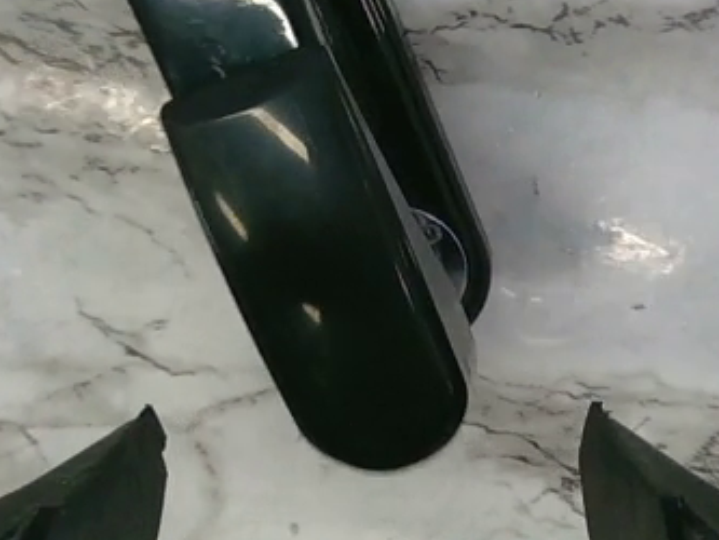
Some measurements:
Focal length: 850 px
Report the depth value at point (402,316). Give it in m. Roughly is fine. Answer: 0.12
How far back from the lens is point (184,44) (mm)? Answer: 113
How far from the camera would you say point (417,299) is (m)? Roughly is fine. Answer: 0.12
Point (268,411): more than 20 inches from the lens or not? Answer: No.
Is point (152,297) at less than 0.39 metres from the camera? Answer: Yes.
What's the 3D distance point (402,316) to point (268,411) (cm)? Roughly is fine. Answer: 9
